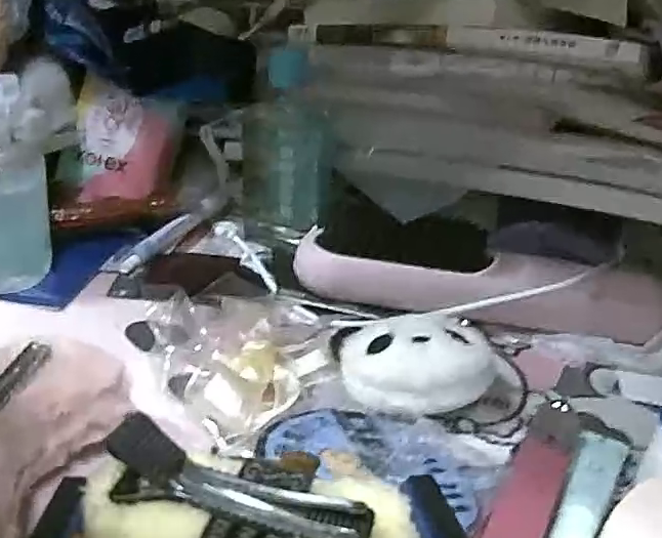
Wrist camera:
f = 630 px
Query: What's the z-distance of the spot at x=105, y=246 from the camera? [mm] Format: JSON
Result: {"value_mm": 339}
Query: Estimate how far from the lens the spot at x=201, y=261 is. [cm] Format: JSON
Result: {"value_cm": 34}
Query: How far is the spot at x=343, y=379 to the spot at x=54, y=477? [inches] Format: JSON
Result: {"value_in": 4}
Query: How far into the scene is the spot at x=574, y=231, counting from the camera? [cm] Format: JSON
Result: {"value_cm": 32}
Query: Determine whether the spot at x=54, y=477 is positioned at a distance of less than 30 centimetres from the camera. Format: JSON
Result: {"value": true}
